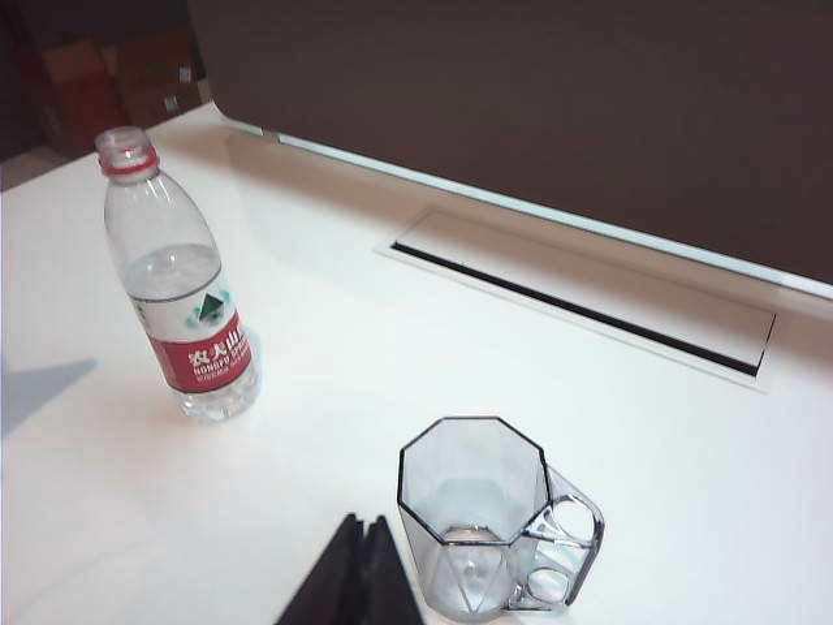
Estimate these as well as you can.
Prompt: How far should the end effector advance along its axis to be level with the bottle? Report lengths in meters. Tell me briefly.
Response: Looks like 0.271 m.

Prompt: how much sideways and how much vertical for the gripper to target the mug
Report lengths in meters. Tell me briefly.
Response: 0.063 m right and 0.177 m down, then it's aligned.

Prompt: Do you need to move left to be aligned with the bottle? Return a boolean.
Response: true

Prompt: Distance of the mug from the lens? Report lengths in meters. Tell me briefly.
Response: About 0.302 m.

